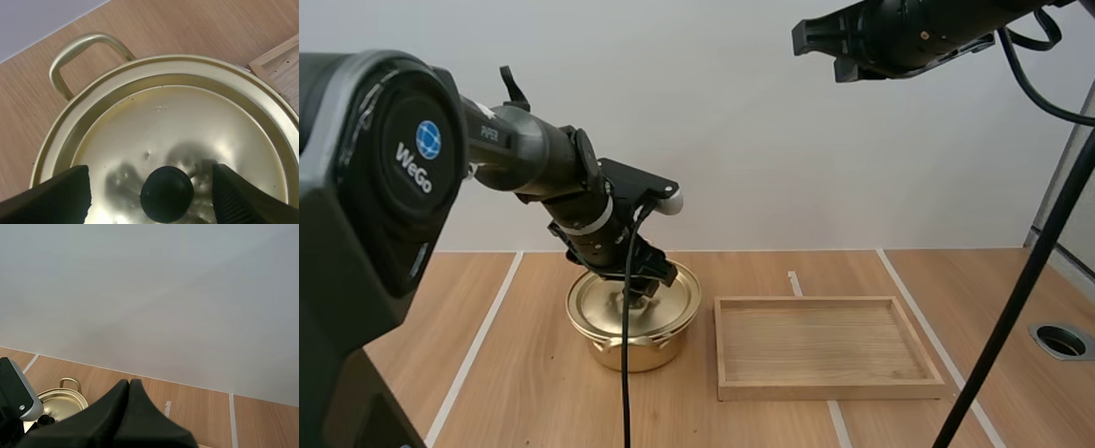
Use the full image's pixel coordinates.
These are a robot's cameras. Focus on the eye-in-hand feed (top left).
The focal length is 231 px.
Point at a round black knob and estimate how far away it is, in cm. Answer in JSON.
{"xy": [166, 194], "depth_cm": 10.8}
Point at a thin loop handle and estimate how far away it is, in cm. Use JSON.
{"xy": [82, 49], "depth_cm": 14.1}
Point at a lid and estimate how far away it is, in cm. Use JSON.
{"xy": [177, 129], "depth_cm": 14.5}
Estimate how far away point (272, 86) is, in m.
0.195
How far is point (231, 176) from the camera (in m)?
0.100
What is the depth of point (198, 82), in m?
0.150
